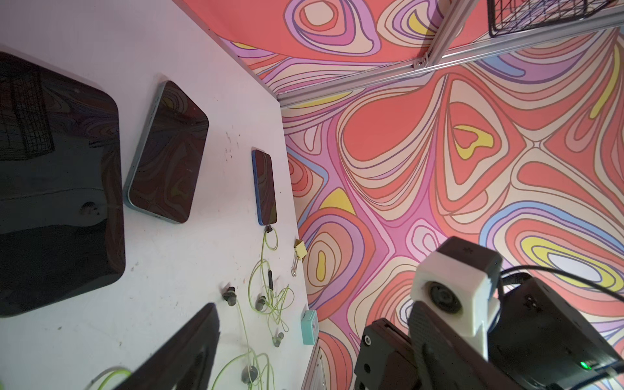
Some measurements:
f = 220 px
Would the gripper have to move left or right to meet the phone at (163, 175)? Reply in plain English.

To reach the phone at (163, 175), the hand has to go left.

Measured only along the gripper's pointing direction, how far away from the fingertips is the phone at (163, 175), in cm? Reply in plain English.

The gripper's remaining advance to be level with the phone at (163, 175) is 15.2 centimeters.

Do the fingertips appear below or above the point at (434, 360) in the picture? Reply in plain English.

In the picture, the fingertips are above the point at (434, 360).

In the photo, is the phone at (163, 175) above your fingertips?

Yes.

